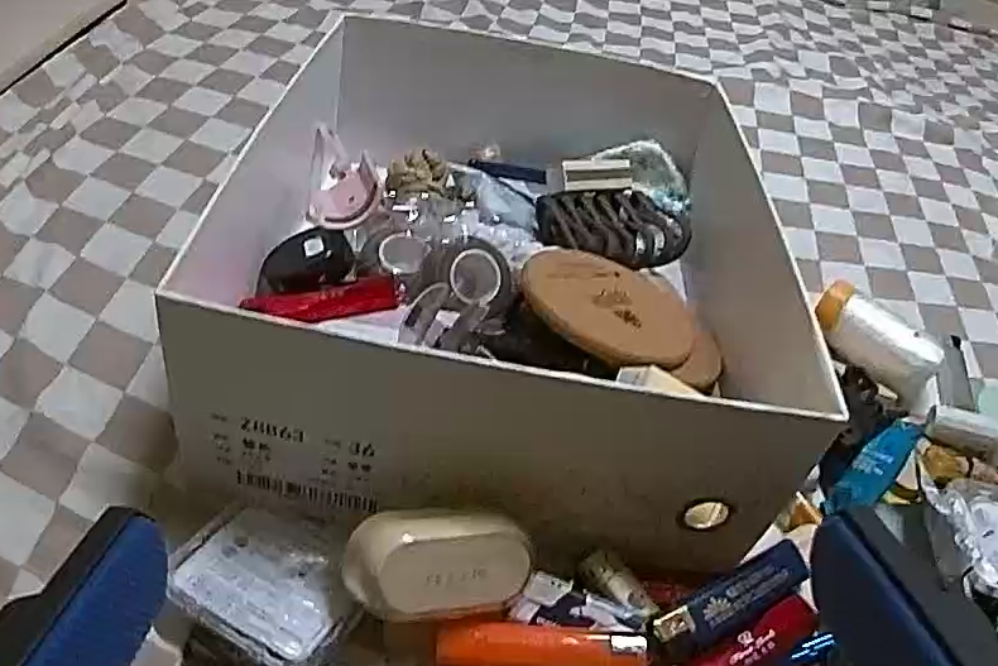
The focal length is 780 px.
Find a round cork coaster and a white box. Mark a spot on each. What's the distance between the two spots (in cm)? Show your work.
Round cork coaster: at (604, 307), depth ≈ 38.9 cm
White box: at (324, 421), depth ≈ 28.8 cm
Offset across the image ≈ 12.8 cm
Depth offset = 38.9 - 28.8 = 10.1 cm
Straight-line distance = √(offset across the image² + depth offset²) = √(12.8² + 10.1²) = 16.3 cm
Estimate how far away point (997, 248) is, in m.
0.569
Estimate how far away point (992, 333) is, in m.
0.494
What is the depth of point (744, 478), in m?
0.290
